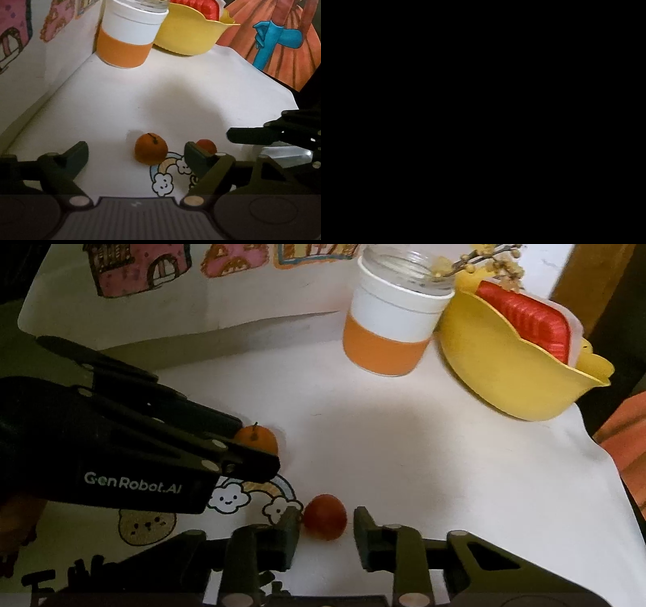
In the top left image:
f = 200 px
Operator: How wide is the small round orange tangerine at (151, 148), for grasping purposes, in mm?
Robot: 30
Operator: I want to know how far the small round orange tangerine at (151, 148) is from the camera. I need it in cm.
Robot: 16.3
